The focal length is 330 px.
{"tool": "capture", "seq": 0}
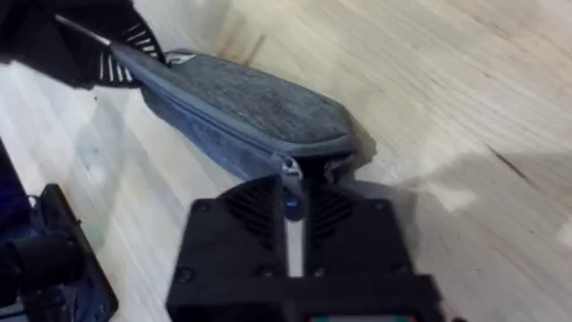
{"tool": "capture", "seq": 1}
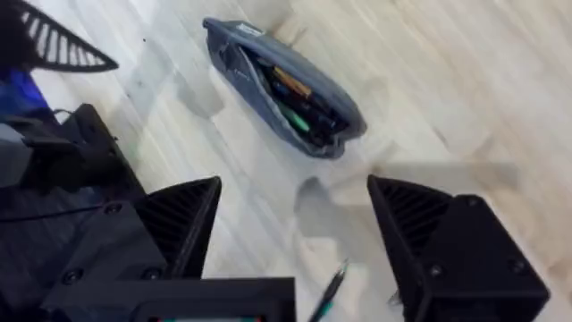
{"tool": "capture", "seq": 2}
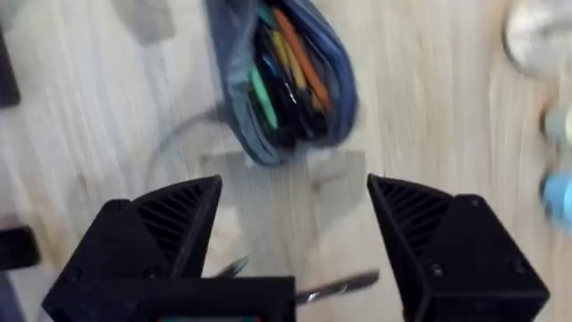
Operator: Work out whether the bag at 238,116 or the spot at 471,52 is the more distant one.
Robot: spot at 471,52
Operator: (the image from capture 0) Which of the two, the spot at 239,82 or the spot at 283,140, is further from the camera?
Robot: spot at 239,82
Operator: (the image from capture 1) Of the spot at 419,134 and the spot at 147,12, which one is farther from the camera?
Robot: spot at 147,12
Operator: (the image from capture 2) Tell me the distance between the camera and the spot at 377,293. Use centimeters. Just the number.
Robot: 42.2
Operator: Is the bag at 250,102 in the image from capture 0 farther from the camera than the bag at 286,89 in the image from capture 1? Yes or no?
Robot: no
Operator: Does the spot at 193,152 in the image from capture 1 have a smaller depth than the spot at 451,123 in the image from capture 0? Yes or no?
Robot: no
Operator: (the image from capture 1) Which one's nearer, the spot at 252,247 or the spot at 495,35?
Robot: spot at 495,35
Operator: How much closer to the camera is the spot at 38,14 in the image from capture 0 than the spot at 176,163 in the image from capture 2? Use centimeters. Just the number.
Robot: 13.8
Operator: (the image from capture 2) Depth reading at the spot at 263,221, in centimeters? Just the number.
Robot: 39.0
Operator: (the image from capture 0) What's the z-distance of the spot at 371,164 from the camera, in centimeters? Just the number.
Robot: 24.9
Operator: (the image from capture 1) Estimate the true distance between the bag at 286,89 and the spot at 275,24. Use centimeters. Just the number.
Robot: 10.9
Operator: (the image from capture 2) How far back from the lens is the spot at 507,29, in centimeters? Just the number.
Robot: 37.2
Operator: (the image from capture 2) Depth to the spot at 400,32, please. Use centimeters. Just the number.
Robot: 36.7
